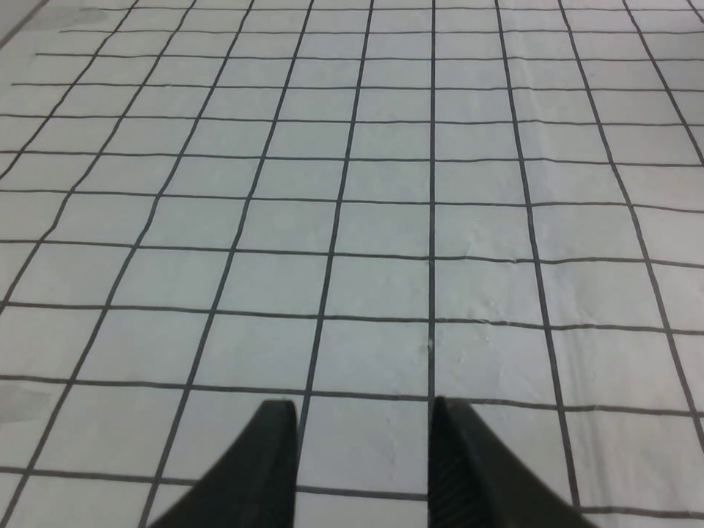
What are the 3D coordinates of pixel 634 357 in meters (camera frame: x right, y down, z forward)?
(0.107, 0.035, 0.254)

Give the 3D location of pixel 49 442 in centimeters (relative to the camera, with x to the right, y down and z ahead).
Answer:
(-10.6, 6.3, 23.0)

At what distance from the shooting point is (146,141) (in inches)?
14.66

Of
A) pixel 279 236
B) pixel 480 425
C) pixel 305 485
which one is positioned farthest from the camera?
pixel 279 236

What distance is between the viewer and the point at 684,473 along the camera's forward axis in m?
0.219

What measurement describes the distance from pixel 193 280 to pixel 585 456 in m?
0.171

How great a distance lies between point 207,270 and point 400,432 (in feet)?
0.381

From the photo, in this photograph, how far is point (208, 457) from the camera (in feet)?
0.736

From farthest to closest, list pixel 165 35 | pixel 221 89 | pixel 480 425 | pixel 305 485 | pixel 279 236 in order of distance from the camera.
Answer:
pixel 165 35
pixel 221 89
pixel 279 236
pixel 305 485
pixel 480 425

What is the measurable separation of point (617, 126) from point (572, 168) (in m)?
0.051

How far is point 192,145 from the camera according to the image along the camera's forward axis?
36.9cm

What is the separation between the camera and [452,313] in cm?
27.2

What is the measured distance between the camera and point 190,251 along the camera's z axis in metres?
0.303

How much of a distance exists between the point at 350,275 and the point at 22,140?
0.721 ft

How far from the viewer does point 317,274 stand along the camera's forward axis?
29.0 cm

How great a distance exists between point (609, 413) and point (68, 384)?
198 mm

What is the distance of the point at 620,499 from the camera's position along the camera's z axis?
0.696ft

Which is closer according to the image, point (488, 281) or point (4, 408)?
point (4, 408)

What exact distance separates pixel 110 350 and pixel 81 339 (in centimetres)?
1.5

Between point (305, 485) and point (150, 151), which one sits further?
point (150, 151)

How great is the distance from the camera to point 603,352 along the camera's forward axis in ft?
0.839

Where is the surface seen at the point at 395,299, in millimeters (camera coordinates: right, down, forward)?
(18, 15, 278)

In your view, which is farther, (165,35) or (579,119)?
(165,35)
